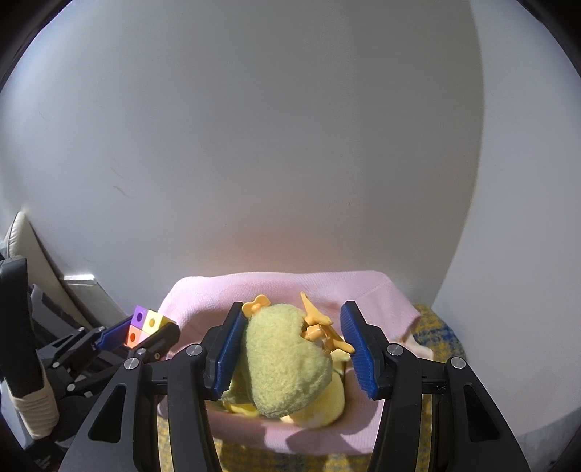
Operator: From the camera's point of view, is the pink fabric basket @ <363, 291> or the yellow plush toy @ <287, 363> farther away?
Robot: The pink fabric basket.
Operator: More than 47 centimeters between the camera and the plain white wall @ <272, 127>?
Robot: No.
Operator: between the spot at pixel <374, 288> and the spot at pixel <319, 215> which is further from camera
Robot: The spot at pixel <319, 215>.
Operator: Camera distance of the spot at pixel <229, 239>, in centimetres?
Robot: 33.6 centimeters.
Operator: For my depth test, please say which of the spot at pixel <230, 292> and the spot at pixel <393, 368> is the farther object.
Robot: The spot at pixel <230, 292>.
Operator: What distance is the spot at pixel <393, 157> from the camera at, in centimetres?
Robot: 26.1 centimeters.
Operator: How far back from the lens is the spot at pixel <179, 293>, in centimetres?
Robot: 27.4 centimeters.
